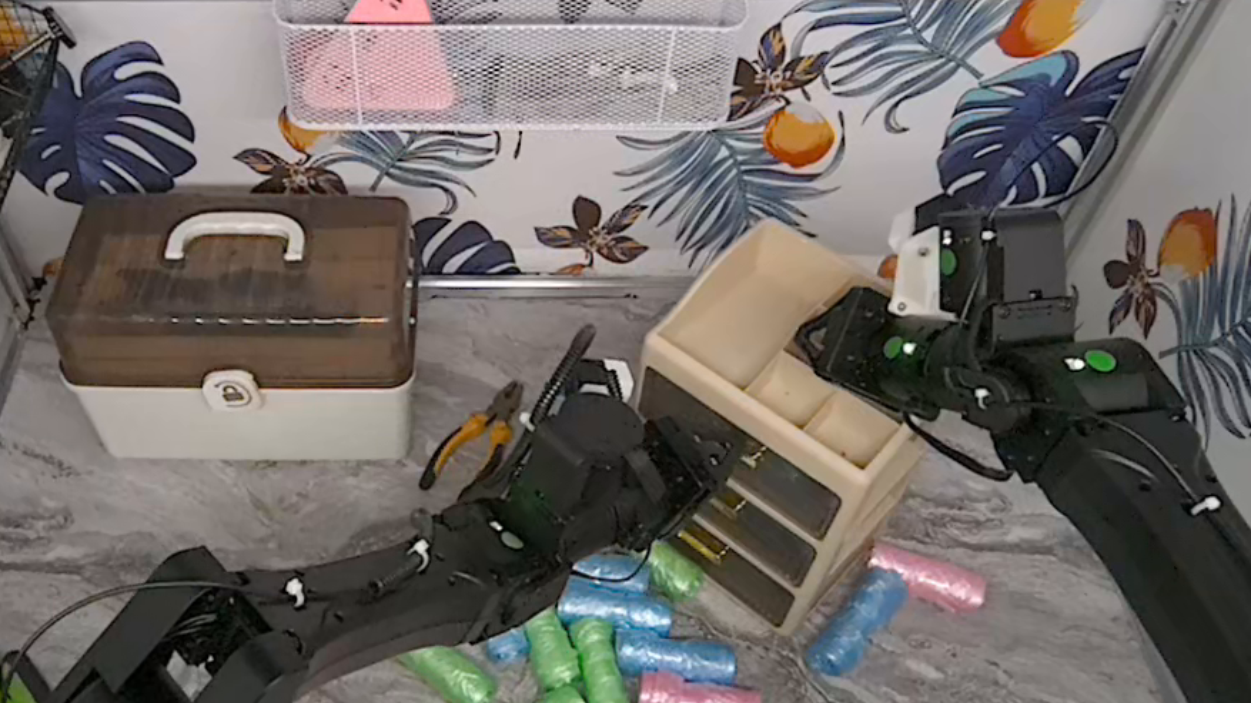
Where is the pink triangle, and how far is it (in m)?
(390, 64), 0.910 m
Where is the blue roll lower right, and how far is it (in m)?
(638, 653), 0.918 m
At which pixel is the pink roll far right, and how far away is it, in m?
(940, 583), 0.967 m
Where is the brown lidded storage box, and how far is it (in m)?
(176, 334), 0.975 m
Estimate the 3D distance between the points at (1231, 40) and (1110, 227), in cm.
21.9
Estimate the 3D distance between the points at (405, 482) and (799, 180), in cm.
55.1
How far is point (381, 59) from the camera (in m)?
0.908
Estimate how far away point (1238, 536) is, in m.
0.496
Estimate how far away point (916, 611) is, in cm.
96.9
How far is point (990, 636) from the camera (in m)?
0.967
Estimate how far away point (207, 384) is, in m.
0.955
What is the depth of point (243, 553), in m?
1.021
